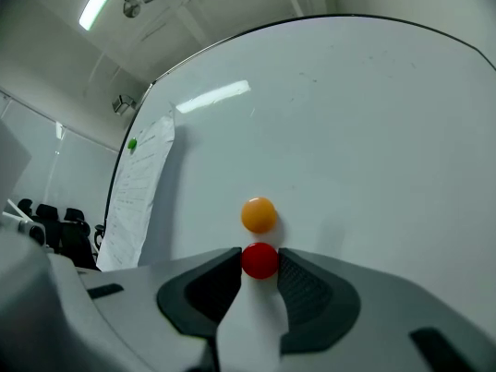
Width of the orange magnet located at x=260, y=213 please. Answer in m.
0.029 metres
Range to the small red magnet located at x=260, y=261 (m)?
0.103 metres
